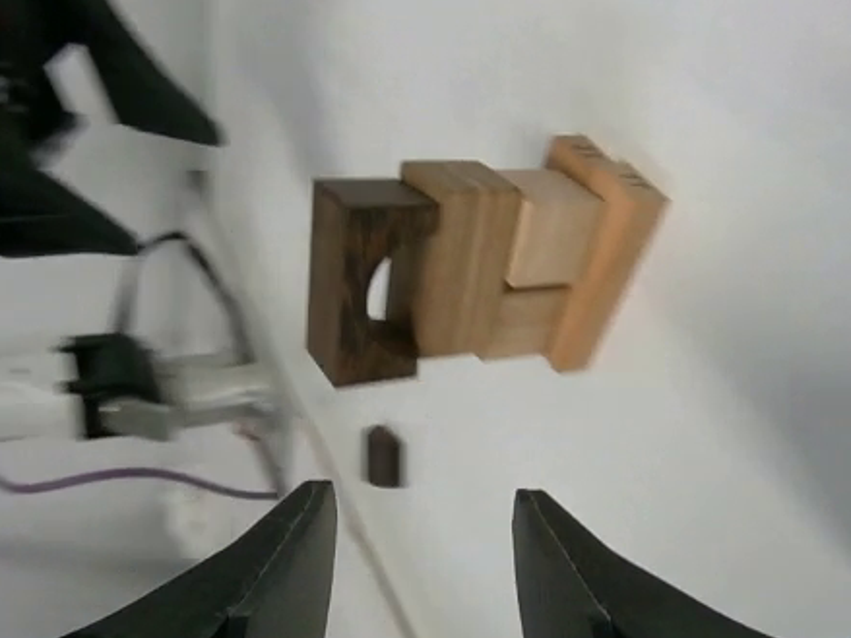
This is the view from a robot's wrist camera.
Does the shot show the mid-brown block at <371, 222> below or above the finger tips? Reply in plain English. The mid-brown block at <371, 222> appears above the finger tips in the shot.
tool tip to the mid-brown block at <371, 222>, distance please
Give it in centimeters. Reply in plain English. The Euclidean distance from the gripper fingertips to the mid-brown block at <371, 222> is 10.2 cm.
